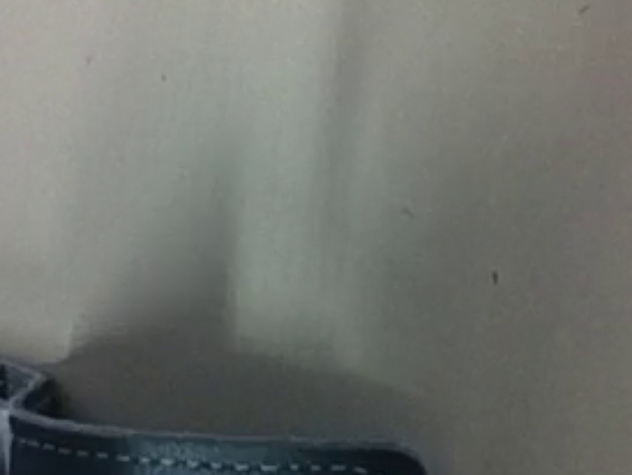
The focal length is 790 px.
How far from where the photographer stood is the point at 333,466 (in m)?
0.096

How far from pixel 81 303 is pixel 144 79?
38 mm

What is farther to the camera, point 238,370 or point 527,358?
point 238,370

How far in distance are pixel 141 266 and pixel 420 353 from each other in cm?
4.8

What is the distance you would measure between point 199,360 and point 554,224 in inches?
2.16

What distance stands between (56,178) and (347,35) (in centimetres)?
6.0

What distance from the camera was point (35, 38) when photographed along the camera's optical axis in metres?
0.135

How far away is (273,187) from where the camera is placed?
0.105 meters

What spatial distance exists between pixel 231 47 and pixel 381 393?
0.052m

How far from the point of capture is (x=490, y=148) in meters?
0.088

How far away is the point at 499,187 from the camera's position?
0.287 ft

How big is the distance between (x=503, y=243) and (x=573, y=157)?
0.012m

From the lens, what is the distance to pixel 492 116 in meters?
0.088

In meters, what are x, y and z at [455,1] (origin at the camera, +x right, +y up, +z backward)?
(0.016, 0.028, -0.090)

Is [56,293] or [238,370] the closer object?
[238,370]

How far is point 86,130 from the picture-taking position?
0.415 feet

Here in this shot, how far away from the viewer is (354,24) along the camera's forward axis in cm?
9.8

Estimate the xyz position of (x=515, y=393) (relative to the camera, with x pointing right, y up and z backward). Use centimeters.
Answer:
(2.2, -1.7, -8.6)

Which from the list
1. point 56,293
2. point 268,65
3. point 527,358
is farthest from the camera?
point 56,293

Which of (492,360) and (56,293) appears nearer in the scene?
(492,360)

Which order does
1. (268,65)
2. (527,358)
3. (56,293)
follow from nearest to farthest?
(527,358), (268,65), (56,293)

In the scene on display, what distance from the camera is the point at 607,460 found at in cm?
8.0

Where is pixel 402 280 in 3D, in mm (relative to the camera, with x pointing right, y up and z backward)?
(10, -5, -94)
